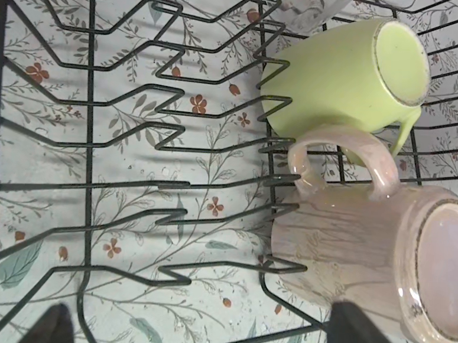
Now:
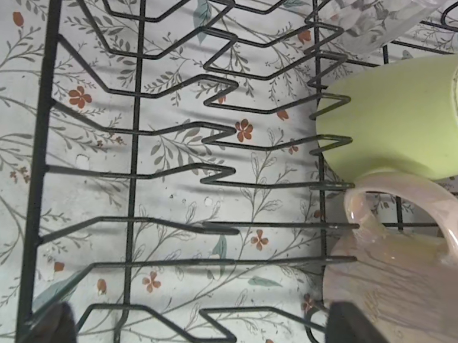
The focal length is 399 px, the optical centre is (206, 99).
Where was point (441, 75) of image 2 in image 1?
[364, 35]
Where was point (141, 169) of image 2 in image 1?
[98, 139]
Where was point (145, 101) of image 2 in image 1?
[98, 74]
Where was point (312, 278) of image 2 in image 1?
[265, 241]
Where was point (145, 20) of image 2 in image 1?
out of view
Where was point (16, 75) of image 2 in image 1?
out of view
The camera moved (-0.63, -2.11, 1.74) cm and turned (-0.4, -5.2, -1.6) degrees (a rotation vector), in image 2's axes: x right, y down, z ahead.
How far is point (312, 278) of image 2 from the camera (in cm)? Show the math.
Match in image 1: (265, 241)
Lens distortion: small, but non-square pixels can throw off triangulation
Depth ≈ 31.7 cm
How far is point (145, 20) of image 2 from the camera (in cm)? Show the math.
Match in image 1: out of view, so can't triangulate
Depth ≈ 28.1 cm
